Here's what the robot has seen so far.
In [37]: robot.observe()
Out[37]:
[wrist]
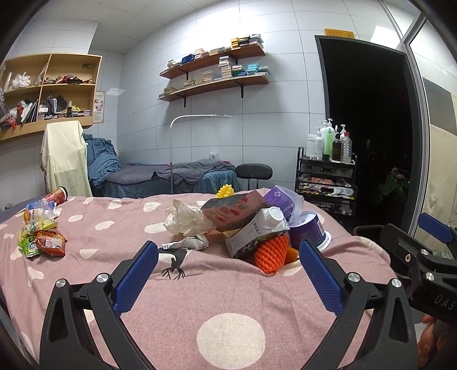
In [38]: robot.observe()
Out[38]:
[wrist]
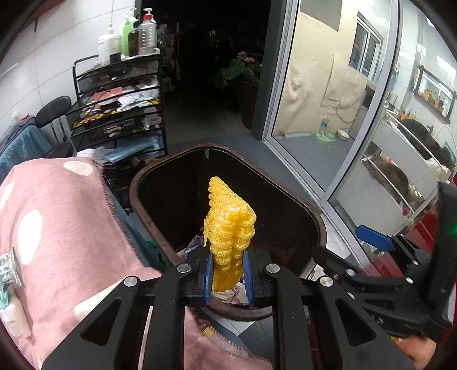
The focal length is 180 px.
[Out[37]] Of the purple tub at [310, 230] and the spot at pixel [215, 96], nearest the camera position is the purple tub at [310, 230].
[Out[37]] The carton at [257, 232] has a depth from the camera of 27.6 centimeters.
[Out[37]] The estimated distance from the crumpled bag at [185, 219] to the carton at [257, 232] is 12.1 centimeters.
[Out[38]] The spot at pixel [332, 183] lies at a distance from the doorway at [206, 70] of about 316.5 centimeters.
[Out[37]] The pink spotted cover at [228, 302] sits 17.9 centimeters from the camera.
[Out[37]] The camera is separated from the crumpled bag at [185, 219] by 28.9 centimeters.
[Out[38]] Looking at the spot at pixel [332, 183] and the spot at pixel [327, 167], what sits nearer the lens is the spot at pixel [332, 183].
